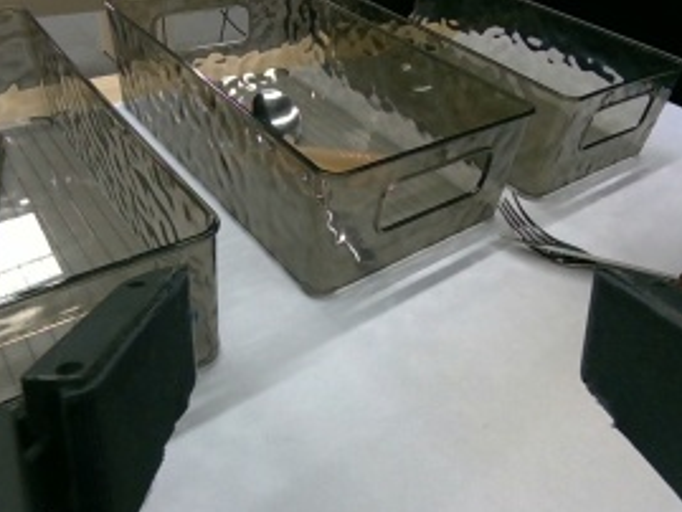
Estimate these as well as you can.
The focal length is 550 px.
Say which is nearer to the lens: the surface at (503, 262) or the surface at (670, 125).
surface at (503, 262)

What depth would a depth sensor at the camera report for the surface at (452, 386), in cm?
25.2

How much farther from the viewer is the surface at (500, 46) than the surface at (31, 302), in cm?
35.7

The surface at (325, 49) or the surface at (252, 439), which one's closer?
surface at (252, 439)

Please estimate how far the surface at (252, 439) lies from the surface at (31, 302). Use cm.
9.9

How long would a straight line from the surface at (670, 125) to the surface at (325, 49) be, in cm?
32.3

